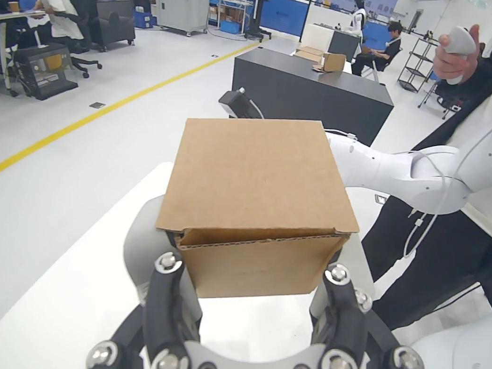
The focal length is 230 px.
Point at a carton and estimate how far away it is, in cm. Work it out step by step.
Pixel: (256, 211)
Endpoints: (160, 208), (352, 209)
Apparent size = sqrt((352 - 160)**2 + (209 - 208)**2) = 192 px
True size ~ 8.1 cm
Depth = focal length * true size / apparent size = 230 * 8.1 / 192 = 9.7 cm
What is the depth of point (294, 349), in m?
0.441
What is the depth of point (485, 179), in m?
0.340
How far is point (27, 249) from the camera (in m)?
1.132
